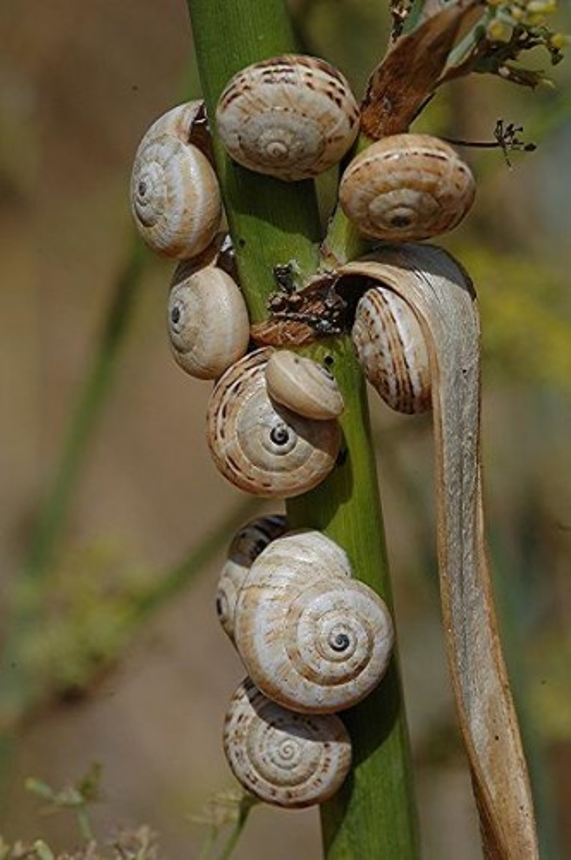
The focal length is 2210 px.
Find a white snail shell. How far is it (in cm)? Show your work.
Position in the image: (310, 628)
Edge pixels: (270, 544), (348, 706)
Size in the image = sqrt((348 - 270)^2 + (706 - 544)^2) = 180 px
Physical size: about 1.8 cm
Distance = focal length * physical size / size in the image = 2210 * 1.8 / 180 = 22.1 cm
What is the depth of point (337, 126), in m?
0.209
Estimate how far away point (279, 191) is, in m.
0.215
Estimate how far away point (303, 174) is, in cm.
21.1
